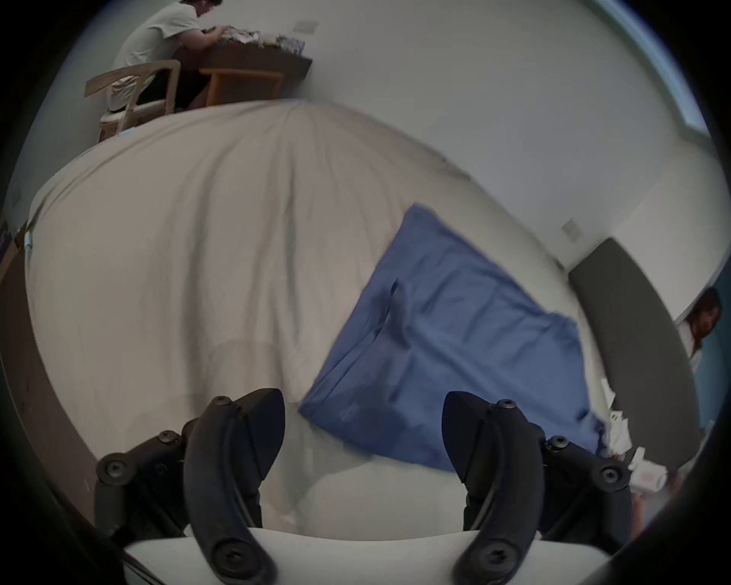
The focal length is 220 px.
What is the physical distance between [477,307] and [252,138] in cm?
43.9

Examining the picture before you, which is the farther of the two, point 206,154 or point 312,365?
point 206,154

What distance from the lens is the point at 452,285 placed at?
10.02 inches

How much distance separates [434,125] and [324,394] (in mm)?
1337

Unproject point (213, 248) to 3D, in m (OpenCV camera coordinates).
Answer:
(-0.131, -0.039, 0.154)

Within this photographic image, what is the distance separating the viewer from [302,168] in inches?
10.71

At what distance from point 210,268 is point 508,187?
1.435 meters

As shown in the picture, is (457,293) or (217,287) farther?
(457,293)

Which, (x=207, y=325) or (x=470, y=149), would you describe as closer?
(x=207, y=325)

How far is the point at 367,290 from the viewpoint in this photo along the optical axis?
0.651 ft

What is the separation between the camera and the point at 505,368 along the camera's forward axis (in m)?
0.225

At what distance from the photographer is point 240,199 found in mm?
192

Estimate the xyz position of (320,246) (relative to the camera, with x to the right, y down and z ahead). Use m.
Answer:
(-0.045, -0.046, 0.204)

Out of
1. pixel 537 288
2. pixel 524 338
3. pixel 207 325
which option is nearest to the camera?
pixel 207 325

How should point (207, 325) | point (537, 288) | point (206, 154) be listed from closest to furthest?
point (207, 325), point (206, 154), point (537, 288)

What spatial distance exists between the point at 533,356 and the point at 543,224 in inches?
50.95

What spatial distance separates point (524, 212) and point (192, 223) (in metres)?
1.535

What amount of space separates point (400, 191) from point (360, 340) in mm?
302

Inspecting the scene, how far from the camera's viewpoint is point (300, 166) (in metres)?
0.274

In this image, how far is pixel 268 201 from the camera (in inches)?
8.19

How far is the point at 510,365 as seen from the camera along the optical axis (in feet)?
0.768

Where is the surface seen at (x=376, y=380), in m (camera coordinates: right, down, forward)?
(0.008, 0.065, 0.153)

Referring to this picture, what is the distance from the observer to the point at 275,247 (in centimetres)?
18.1
